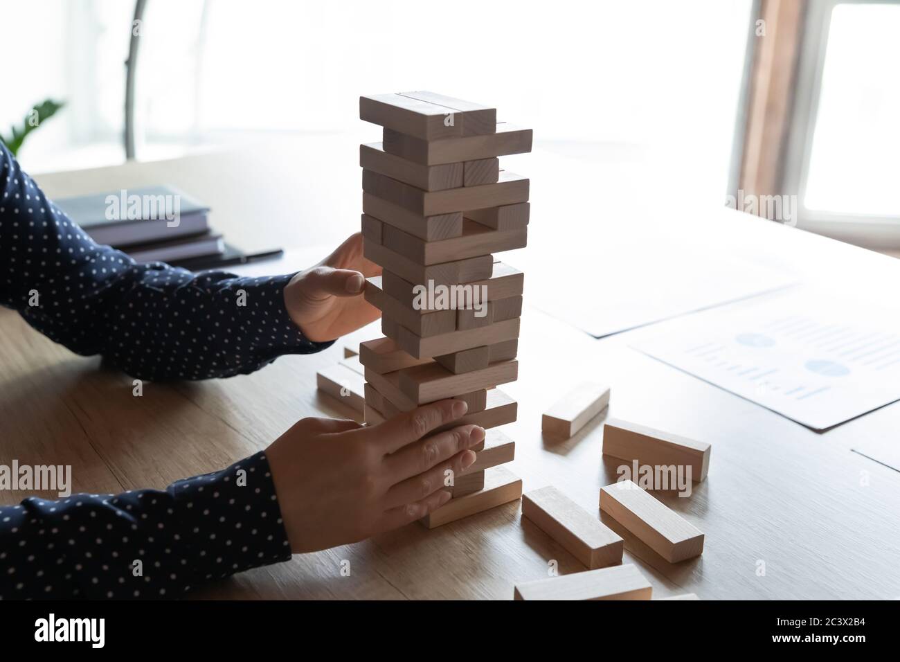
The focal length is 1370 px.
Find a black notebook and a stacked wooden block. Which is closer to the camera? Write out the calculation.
Black notebook: pixel (137, 215), depth ≈ 123.4 cm
Stacked wooden block: pixel (446, 272), depth ≈ 78.4 cm
Depths: 78.4 < 123.4
Closer to the camera: stacked wooden block
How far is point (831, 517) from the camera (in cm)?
83.4
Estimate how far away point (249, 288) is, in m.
0.974
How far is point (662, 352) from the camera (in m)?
1.062
